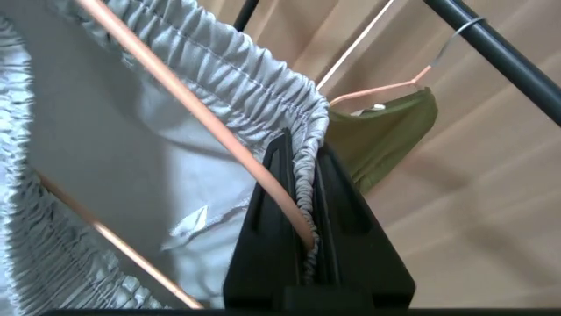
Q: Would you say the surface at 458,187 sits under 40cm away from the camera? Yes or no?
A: no
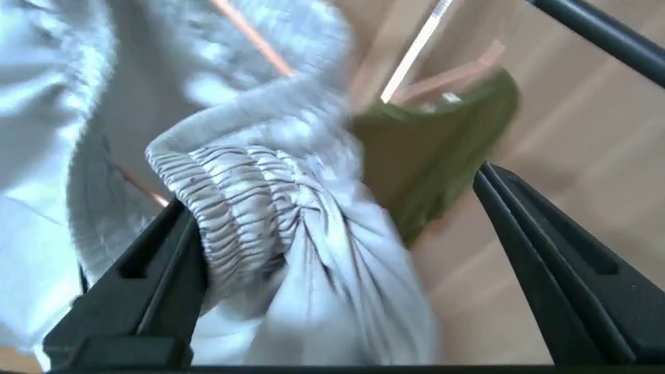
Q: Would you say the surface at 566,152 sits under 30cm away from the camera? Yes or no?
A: no
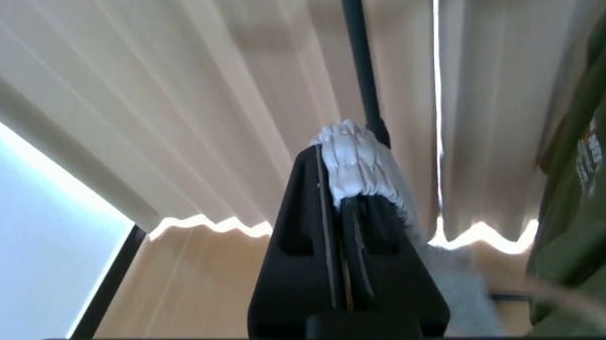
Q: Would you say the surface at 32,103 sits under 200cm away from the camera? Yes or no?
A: yes
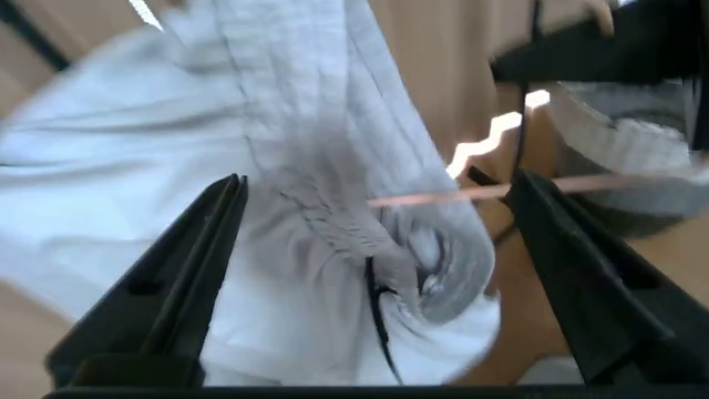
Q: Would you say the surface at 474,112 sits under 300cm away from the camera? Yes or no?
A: yes
